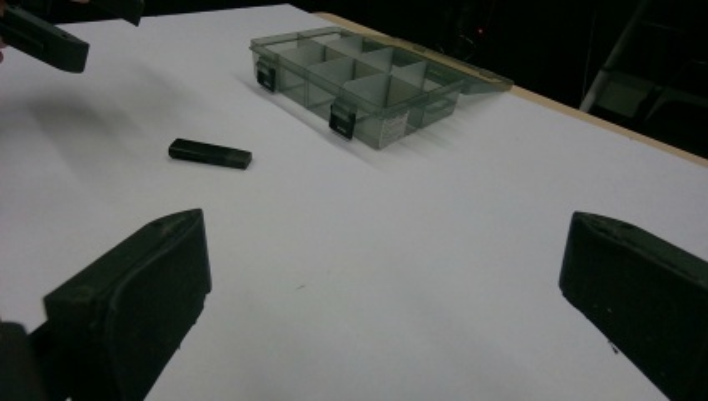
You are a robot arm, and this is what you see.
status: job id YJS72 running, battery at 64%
- Identify whichever of the point located at column 209, row 154 and the spot at column 72, row 106 lies farther from the camera.
- My answer is the spot at column 72, row 106.
- checking depth order, the spot at column 483, row 112 or the spot at column 540, row 385 nearer the camera?
- That's the spot at column 540, row 385.
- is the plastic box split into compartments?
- yes, it has dividers inside.
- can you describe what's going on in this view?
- a pair of dark gripper jaws is open over a white surface. beyond them there's a small black bar-shaped object and a clear plastic box with dividers and latches. part of another dark gripper or tool shows at the top left, and the background is mostly dark.
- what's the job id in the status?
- it's YJS72
- Which one is closer up, the spot at column 585, row 102 or the spot at column 259, row 244?
- It's the spot at column 259, row 244.
- What's the difference between how far the spot at column 476, row 89 is and how far the spot at column 69, row 228 is from the camera? (in centimetres)
- Estimated 21.0 cm.
